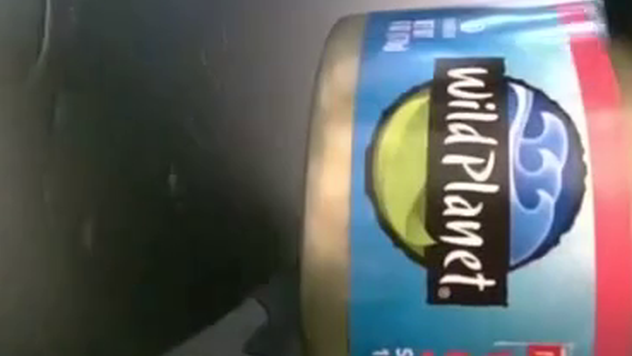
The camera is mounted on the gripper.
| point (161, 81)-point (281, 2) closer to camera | point (161, 81) |
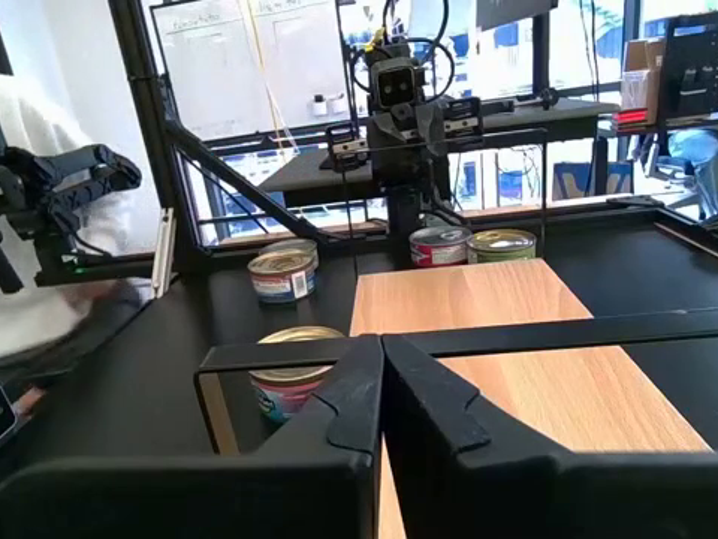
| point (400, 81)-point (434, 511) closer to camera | point (434, 511) |
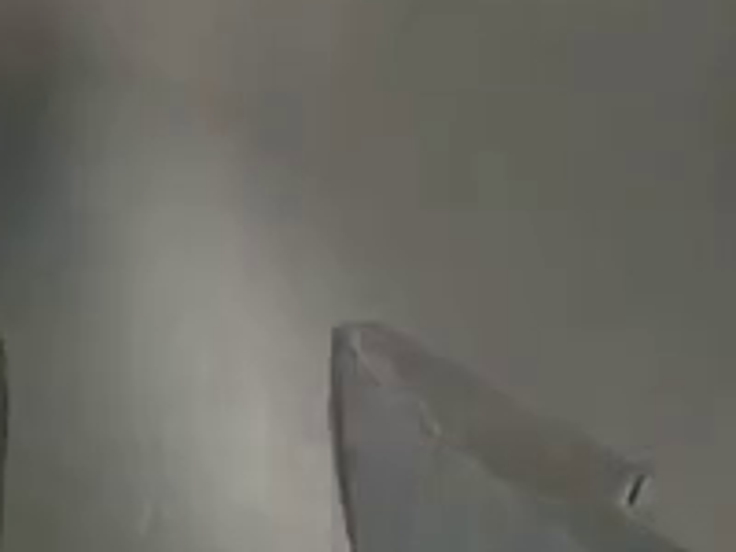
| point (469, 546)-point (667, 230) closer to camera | point (469, 546) |
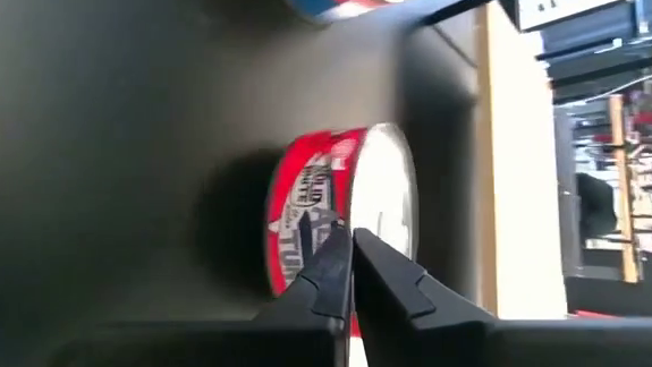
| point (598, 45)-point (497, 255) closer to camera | point (497, 255) |
